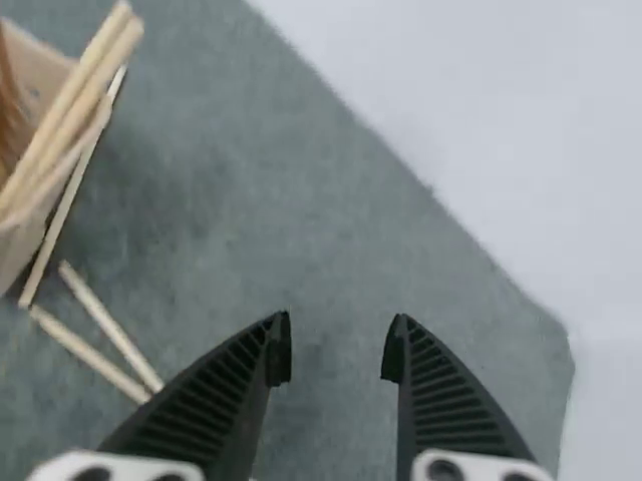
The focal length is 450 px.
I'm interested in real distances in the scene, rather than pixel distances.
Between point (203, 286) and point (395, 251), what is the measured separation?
0.698 feet

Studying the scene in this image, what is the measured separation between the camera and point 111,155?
0.331 m

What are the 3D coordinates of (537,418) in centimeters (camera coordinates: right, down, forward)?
(22.9, 19.6, 50.2)

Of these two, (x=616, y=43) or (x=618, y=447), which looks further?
(x=618, y=447)

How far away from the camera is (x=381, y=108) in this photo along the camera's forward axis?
1.743ft

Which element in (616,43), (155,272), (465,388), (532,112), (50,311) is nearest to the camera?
(465,388)

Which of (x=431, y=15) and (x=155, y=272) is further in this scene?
(x=431, y=15)

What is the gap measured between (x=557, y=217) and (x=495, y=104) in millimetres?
156

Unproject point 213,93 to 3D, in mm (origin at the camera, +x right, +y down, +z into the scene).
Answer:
(-104, -133, 407)

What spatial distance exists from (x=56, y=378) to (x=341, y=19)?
1.363ft

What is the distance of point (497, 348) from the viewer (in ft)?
1.641

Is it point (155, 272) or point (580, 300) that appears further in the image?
point (580, 300)

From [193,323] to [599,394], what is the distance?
483mm

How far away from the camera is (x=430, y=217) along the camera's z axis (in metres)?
0.519

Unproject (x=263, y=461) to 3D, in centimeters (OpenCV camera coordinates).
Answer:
(-4.6, 15.4, 31.7)

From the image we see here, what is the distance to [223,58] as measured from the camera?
427 mm

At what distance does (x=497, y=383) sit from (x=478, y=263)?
13.6 centimetres

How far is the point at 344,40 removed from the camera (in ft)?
1.608

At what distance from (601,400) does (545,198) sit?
0.244m

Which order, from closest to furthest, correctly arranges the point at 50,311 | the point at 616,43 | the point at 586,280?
the point at 50,311 < the point at 616,43 < the point at 586,280

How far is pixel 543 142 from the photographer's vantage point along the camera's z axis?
19.17 inches

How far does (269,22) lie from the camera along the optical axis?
18.91 inches

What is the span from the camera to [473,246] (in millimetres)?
544
